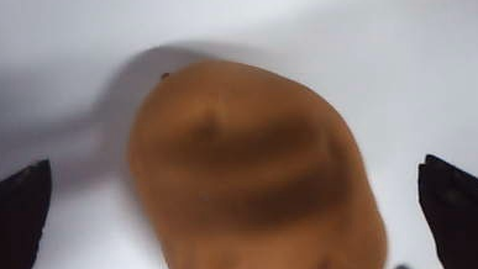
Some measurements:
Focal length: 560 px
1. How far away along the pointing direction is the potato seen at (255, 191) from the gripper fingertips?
12 millimeters.
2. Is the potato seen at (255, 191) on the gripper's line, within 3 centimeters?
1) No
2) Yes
2) Yes
